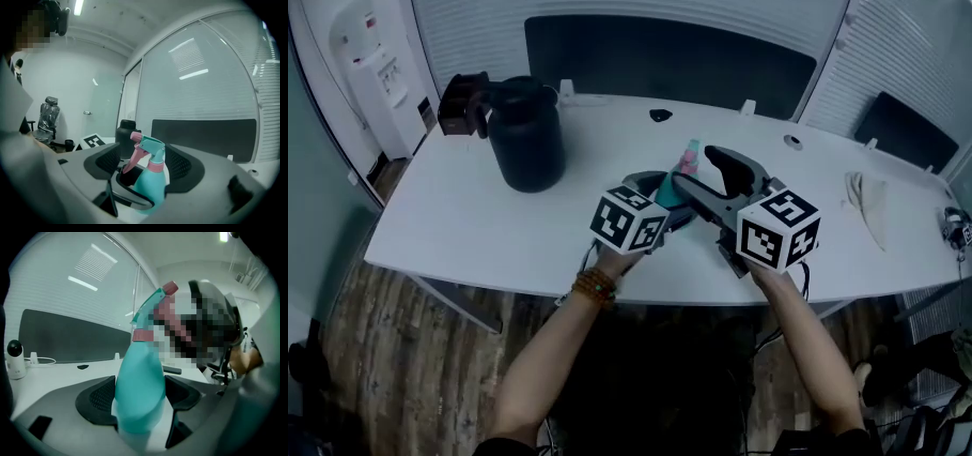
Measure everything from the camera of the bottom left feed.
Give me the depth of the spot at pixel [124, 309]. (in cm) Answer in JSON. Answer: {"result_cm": 63.1}
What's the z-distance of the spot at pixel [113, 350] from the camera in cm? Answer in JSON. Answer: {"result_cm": 50.7}
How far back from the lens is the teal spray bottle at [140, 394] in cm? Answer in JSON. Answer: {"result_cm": 5.6}
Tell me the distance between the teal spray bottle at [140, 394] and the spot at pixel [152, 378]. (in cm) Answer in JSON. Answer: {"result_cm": 2.1}
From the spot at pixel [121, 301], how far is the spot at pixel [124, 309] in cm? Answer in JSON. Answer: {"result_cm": 9.1}
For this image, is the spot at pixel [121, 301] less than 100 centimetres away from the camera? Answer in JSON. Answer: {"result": true}
